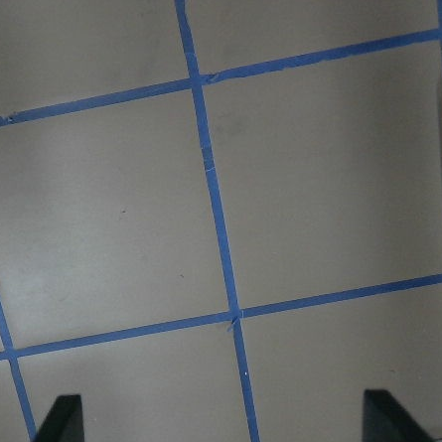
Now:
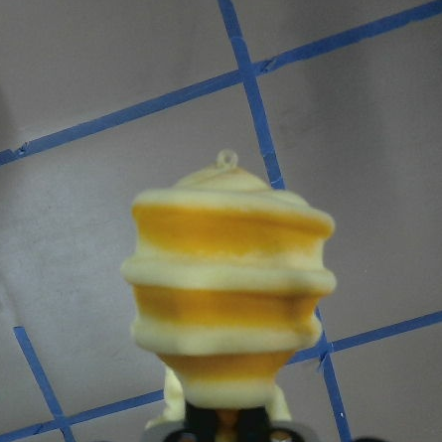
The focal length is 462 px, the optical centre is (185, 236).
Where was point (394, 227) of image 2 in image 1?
[299, 219]
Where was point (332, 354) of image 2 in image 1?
[241, 319]
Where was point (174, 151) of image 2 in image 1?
[132, 135]
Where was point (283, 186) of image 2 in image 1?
[215, 175]
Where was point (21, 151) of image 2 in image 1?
[10, 119]
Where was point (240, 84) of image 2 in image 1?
[189, 90]
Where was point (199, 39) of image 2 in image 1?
[161, 51]
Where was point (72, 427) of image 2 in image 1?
[19, 359]
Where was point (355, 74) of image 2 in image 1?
[277, 95]
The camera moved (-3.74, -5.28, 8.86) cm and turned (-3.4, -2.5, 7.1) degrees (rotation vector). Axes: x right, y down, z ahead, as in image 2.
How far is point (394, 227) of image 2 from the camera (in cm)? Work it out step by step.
Match in image 1: (299, 219)
Lens distortion: small
With the camera's turn undone = (299, 219) rotated by (3.4, 2.5, -7.1) degrees = (316, 176)
Disparity in x = 316 - 394 = -78 px
Pixels from centre = 316 - 185 = 131 px
Depth = (focal length × move right - pixels from centre × move ahead) / disparity = (462 × (-3.74) - 131 × 8.86) / (-78) = (-1727.88 - 1160.66) / (-78) = -2888.54 / (-78) = 37.0 cm
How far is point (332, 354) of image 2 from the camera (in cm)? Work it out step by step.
Match in image 1: (241, 319)
Lens distortion: small
With the camera's turn undone = (241, 319) rotated by (3.4, 2.5, -7.1) degrees = (269, 283)
Disparity in y = 283 - 354 = -71 px
Pixels from centre = 283 - 236 = 47 px
Depth = (focal length × move down - pixels from centre × move ahead) / disparity = (462 × (-5.28) - 47 × 8.86) / (-71) = (-2439.36 - 416.42) / (-71) = -2855.78 / (-71) = 40.2 cm
